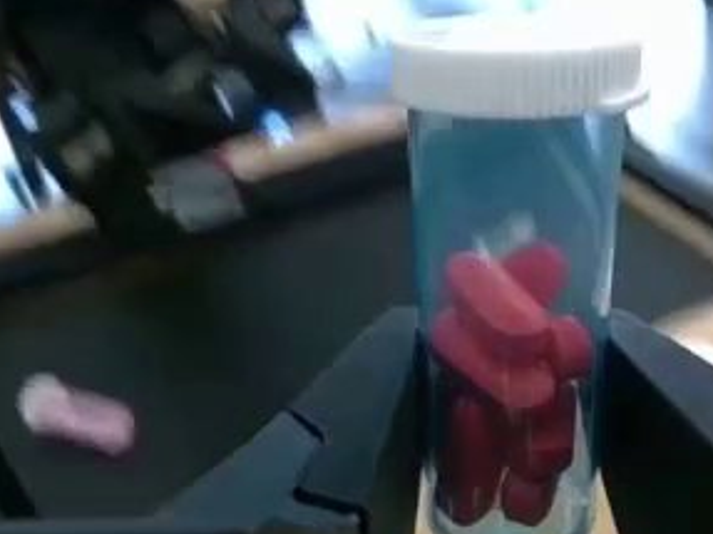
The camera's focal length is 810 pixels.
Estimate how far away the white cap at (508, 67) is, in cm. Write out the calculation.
True span: about 2.5 cm
Edges: (393, 67), (639, 67)
Span in pixels = 639 - 393 = 246 px
Depth = focal length * true span / span in pixels = 810 * 2.5 / 246 = 8.2 cm
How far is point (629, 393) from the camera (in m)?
0.090
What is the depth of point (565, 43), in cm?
7.9
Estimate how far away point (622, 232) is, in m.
0.557
